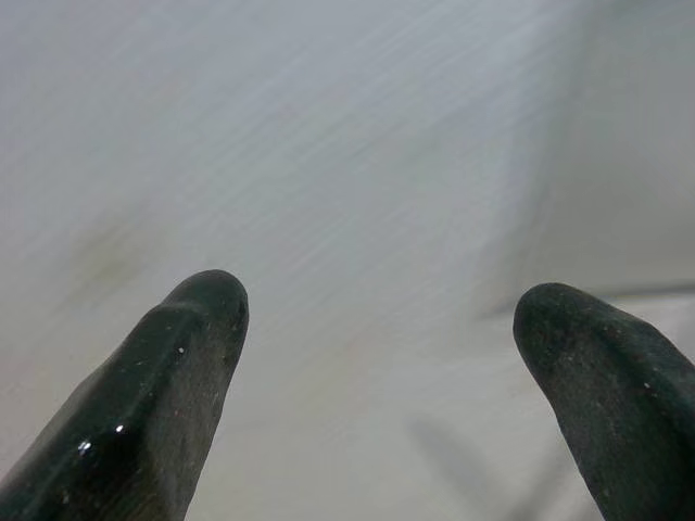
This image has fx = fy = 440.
> What depth would a depth sensor at the camera report for pixel (541, 87)? A rough figure will do. Answer in a sentence.
The camera depth at pixel (541, 87) is 161 mm.
> Quick check: how far is pixel (541, 87) from pixel (161, 190)? A rough figure will do. Answer in a sentence.
Measured point to point, pixel (541, 87) and pixel (161, 190) are 137 mm apart.
> How far from pixel (160, 469) is pixel (568, 117)? A rough figure will do. Answer in a sentence.
Pixel (568, 117) and pixel (160, 469) sit about 176 mm from each other.
> what is distance of pixel (160, 469) to the camera
A rough figure will do. Answer in a sentence.
The camera depth at pixel (160, 469) is 62 mm.
> Estimate the distance between the camera and pixel (373, 65). A rough figure will do. Answer in a sentence.
Looking through the camera, pixel (373, 65) is about 141 mm away.
> For this image, determine the depth of pixel (568, 117). A rough figure will do. Answer in a sentence.
The range from the camera to pixel (568, 117) is 169 mm.
> Is the camera more than 200 mm away from pixel (161, 190)?
Nope
